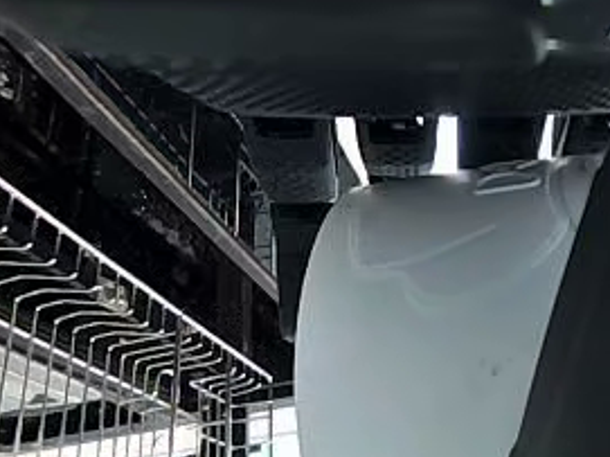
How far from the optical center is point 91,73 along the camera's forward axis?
13.73 inches

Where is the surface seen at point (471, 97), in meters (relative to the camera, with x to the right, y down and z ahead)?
(0.018, -0.014, 0.073)

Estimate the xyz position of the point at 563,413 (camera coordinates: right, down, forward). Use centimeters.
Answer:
(2.4, 1.7, 5.9)

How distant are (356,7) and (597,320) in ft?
0.107

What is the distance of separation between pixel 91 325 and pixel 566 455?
1.882 feet

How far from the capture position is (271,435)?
0.772m

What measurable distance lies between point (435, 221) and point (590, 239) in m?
0.042

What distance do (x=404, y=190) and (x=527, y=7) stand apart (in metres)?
0.054

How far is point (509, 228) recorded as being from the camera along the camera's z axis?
0.299ft

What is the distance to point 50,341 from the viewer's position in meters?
0.599

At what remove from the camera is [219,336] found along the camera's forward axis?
0.664 m

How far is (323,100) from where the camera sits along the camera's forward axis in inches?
3.06

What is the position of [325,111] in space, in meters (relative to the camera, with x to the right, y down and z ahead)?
(0.003, -0.014, 0.084)

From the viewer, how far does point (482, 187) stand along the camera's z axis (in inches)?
3.90

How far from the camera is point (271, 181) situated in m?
0.129

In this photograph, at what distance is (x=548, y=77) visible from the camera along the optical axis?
2.47 inches

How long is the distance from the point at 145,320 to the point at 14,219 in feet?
0.517

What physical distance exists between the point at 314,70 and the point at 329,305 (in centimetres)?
4.2
